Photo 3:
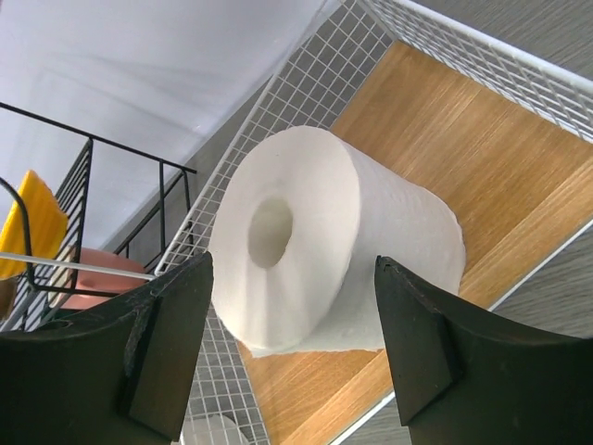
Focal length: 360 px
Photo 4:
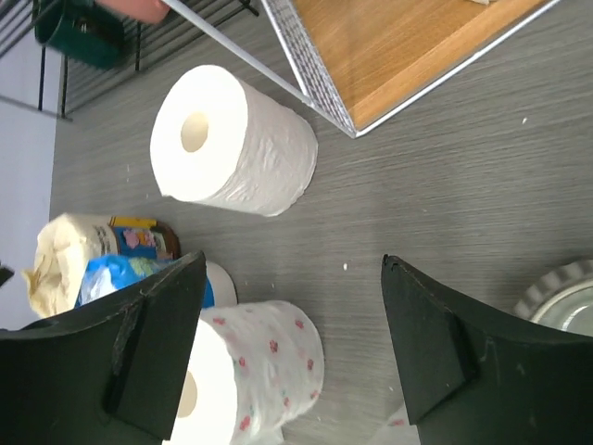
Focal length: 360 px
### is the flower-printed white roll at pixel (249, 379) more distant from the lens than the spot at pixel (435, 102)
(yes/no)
no

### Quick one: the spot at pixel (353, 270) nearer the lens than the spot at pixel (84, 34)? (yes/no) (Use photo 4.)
yes

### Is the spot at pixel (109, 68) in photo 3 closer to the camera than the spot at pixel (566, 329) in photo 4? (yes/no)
no

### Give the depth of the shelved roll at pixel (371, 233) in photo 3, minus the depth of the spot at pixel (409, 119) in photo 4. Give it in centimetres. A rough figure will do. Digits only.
-15

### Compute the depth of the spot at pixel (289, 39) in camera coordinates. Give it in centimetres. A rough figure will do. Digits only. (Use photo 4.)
28

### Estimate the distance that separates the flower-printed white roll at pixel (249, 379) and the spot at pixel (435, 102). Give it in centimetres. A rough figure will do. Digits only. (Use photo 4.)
25

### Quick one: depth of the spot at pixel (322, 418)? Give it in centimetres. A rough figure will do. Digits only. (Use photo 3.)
25

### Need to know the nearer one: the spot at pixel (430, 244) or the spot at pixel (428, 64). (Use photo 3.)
spot at pixel (430, 244)

